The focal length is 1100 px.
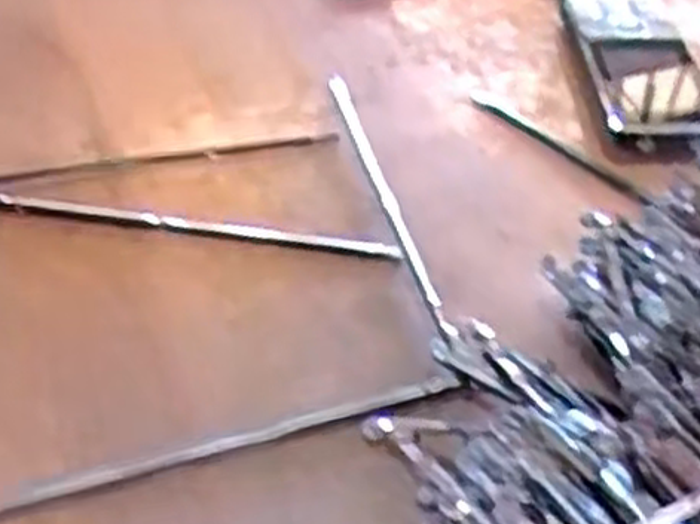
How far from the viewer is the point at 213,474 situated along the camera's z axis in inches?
13.43

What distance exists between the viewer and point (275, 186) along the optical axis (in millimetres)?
446

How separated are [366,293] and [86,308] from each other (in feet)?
0.326

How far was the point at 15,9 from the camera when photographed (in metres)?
0.530

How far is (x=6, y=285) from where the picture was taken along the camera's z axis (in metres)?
0.403

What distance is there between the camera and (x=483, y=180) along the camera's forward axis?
45.3 cm

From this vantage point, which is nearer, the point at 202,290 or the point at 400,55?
the point at 202,290

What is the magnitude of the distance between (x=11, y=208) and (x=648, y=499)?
0.894ft

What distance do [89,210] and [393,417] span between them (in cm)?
15.2

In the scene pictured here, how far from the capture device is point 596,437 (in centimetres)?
27.2

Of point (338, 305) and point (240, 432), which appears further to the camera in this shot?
point (338, 305)

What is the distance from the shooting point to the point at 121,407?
0.362 metres

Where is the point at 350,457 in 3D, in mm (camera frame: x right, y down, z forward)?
(0, 62, 347)

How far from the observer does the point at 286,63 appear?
1.659ft

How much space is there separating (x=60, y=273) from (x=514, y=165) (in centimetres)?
18.9

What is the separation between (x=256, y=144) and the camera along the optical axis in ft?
1.518

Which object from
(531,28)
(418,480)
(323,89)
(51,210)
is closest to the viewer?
(418,480)

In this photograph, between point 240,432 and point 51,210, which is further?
point 51,210

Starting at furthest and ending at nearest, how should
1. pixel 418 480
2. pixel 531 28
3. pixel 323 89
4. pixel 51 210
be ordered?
1. pixel 531 28
2. pixel 323 89
3. pixel 51 210
4. pixel 418 480

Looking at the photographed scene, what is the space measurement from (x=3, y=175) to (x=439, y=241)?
16.8 centimetres

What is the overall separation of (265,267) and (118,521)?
118mm

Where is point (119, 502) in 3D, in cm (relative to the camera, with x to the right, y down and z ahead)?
(-6.9, 7.2, 33.2)

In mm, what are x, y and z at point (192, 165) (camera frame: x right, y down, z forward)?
(-63, -39, 450)
